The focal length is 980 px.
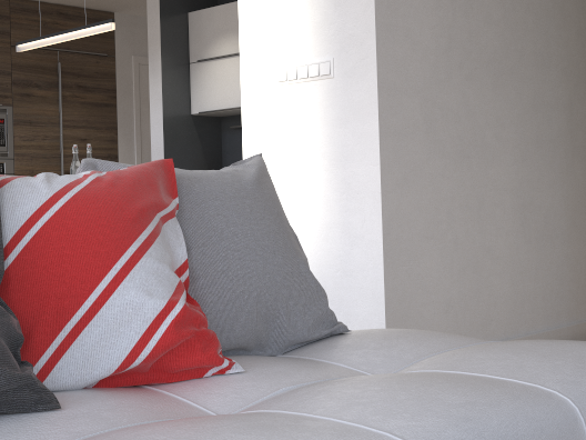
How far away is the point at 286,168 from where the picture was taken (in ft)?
13.4

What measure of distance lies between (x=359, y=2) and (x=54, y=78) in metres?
5.05

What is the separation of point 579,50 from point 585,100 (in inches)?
10.1

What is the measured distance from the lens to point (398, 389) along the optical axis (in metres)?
1.56

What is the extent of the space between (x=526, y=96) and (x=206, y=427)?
3.57 meters

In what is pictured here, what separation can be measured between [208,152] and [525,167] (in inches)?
144

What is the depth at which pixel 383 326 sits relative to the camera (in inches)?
149

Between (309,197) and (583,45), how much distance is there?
192cm

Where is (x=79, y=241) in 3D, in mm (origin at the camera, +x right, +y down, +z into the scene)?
(-363, 36, 1680)

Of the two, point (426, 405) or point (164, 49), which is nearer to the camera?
point (426, 405)

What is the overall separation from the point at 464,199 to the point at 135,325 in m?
2.71

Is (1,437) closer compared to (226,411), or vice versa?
(1,437)

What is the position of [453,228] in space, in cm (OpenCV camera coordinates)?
(67, 3, 412)

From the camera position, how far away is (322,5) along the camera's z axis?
3931 millimetres

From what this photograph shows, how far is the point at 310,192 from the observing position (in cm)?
401

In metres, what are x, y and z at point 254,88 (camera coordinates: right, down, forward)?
(-0.16, -0.56, 4.21)

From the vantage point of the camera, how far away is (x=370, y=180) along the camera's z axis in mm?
3796

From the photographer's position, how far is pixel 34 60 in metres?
8.16

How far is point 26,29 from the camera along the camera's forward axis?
8105 millimetres

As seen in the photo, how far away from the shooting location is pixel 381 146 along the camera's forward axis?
377 cm

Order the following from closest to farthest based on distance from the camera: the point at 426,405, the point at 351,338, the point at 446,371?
1. the point at 426,405
2. the point at 446,371
3. the point at 351,338

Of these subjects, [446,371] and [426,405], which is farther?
[446,371]

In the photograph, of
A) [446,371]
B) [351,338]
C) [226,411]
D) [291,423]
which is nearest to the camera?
[291,423]
